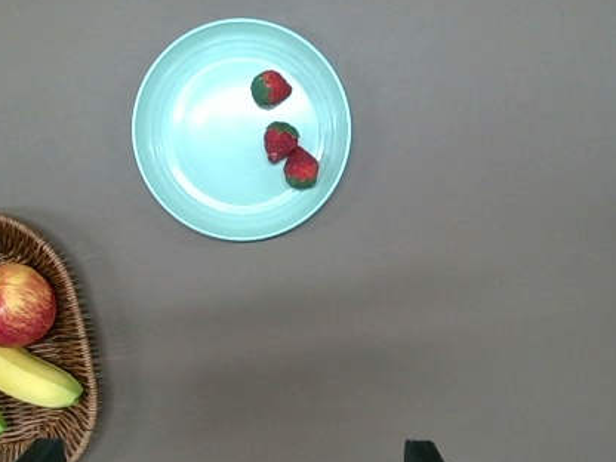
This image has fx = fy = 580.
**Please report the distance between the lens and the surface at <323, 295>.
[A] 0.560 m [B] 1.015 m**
[A]

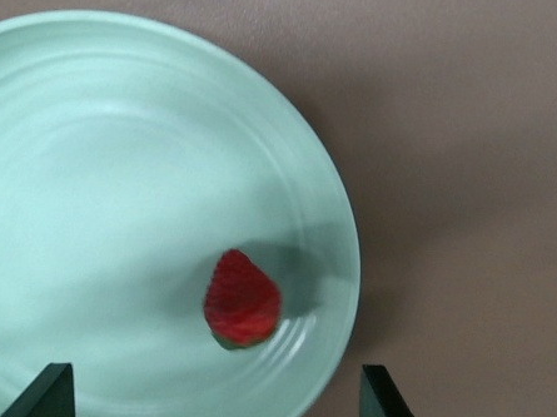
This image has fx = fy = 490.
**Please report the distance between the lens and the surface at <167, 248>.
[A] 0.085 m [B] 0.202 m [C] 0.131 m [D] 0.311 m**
[B]

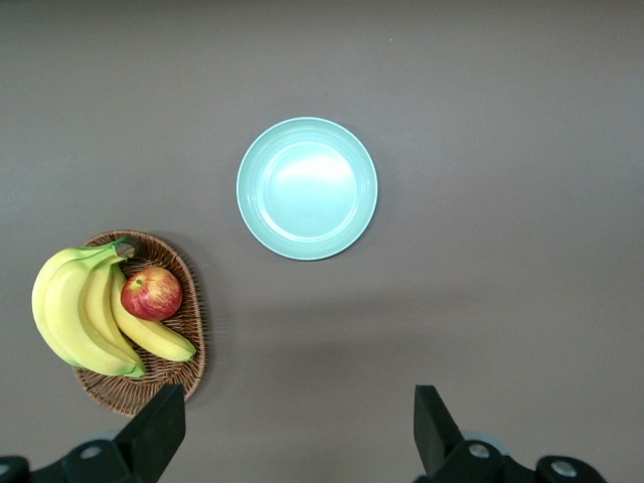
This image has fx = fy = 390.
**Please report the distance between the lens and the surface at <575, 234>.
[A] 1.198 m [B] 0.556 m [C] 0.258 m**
[B]

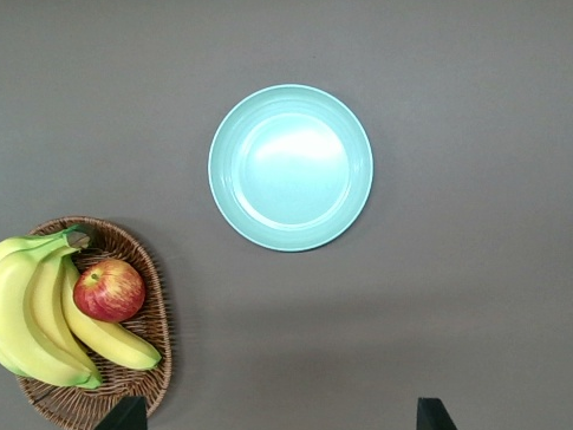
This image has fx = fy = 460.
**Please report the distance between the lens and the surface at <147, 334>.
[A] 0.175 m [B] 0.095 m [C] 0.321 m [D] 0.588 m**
[D]

